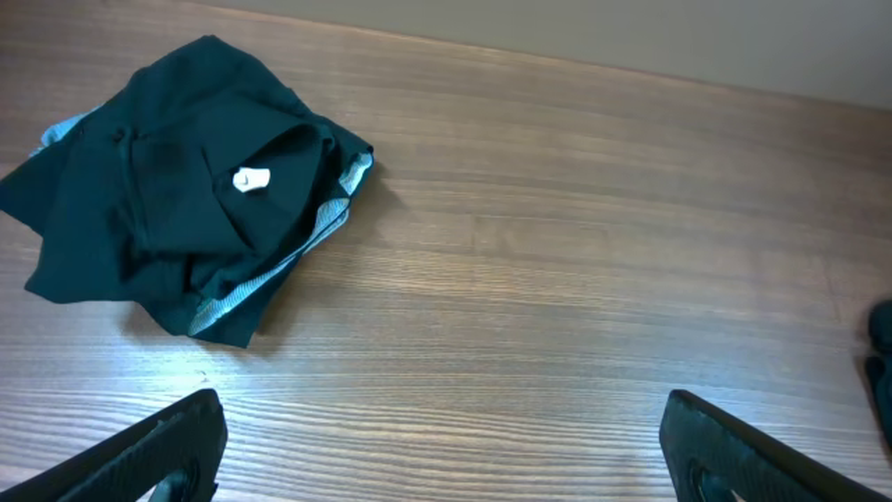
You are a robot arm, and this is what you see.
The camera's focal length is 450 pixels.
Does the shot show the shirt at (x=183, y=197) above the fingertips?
Yes.
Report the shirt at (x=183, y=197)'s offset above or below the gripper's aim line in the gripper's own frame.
The gripper should go 1.9 in down.
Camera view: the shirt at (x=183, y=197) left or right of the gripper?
Hmm, left.
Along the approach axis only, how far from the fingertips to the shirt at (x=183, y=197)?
Estimated 10.8 in.
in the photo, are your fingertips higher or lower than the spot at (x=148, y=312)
The fingertips are lower in the photo.
